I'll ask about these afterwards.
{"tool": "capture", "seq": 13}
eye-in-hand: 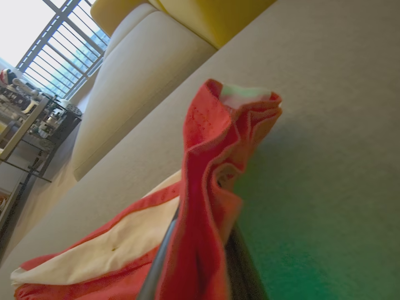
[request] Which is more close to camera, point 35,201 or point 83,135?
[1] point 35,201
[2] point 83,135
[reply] 2
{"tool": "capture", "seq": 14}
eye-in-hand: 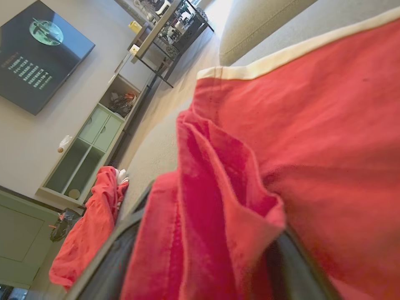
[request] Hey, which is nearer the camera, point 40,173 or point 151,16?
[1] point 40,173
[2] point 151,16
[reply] 1
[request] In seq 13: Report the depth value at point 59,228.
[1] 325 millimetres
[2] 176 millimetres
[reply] 1
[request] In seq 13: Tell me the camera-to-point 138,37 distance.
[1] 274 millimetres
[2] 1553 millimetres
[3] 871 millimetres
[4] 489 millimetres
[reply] 3
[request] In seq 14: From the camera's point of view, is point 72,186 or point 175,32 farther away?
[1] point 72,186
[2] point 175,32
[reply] 2
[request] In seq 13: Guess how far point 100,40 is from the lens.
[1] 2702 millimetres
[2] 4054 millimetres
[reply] 1
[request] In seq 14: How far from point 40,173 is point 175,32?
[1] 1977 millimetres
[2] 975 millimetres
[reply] 1
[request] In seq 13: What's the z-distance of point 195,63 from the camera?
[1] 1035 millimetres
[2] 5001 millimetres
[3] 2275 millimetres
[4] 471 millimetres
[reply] 4
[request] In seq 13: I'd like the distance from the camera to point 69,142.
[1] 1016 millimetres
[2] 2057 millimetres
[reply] 2
